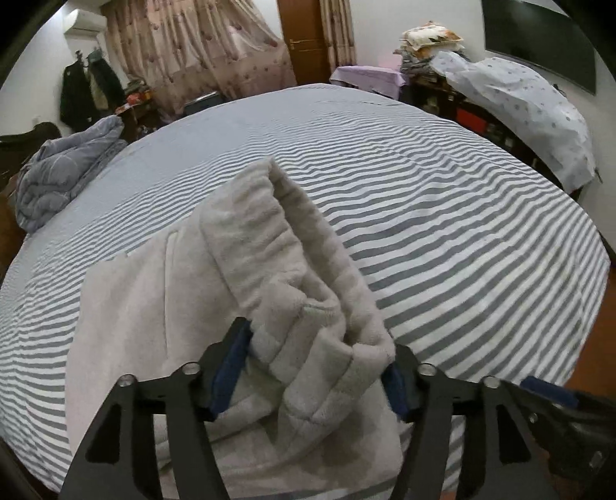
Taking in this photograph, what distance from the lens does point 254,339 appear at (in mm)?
97

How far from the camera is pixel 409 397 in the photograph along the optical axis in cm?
6.2

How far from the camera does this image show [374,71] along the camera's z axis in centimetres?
151.8

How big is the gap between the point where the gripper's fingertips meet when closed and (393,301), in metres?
0.077

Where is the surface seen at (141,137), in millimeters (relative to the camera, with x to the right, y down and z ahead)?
(-1832, -1347, 1863)

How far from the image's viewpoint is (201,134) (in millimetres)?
594

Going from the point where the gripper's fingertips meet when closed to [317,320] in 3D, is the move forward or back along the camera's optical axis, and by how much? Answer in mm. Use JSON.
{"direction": "back", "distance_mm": 45}

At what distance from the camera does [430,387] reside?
0.202 ft

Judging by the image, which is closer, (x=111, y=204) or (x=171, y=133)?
(x=111, y=204)

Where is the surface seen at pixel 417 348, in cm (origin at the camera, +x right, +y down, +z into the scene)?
(7.6, 6.2, 14.5)

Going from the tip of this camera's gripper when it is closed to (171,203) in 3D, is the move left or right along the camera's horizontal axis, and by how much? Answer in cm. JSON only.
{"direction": "left", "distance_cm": 20.9}

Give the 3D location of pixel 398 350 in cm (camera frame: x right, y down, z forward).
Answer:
(3.7, 3.7, 8.7)

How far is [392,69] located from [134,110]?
2551 millimetres

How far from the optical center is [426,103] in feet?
4.240

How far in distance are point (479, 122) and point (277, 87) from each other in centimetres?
253.8

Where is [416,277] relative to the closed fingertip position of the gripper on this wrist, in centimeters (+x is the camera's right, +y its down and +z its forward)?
(9.0, -2.1, 5.2)

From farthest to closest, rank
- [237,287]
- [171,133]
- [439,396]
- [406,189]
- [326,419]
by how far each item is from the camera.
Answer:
[171,133] → [406,189] → [237,287] → [326,419] → [439,396]

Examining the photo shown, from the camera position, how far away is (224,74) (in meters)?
2.116

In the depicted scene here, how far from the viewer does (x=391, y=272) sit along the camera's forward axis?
7.45 inches

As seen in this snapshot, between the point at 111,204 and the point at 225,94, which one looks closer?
the point at 111,204

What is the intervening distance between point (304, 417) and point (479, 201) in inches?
11.94

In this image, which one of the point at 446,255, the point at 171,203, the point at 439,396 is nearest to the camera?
the point at 439,396

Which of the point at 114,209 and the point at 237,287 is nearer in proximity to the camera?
the point at 237,287

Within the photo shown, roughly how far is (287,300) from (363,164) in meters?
0.286

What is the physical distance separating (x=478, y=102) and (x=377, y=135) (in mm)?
1101

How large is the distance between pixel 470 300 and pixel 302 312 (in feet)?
0.514

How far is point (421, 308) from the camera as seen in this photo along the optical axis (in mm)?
165
